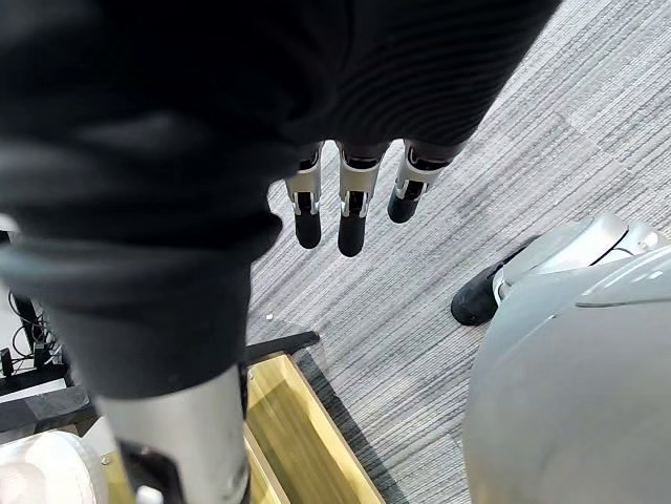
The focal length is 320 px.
Point (393,93) — depth? A rough figure will do. 7 centimetres
closest to cam between point (528,205) and point (526,375)? Point (526,375)
What is the depth value of point (417,50)? A rough figure will do. 6 centimetres
What's the camera's distance to point (617,44)? A rough figure will do. 45 centimetres
What is the Euclidean distance between point (617,44) and point (528,205)? A rough figure will do. 27 centimetres
What's the distance from my viewpoint to point (303,272)? A rough figure will do. 66 centimetres
how far between point (393,93) and point (303,272)
A rough figure will do. 59 centimetres
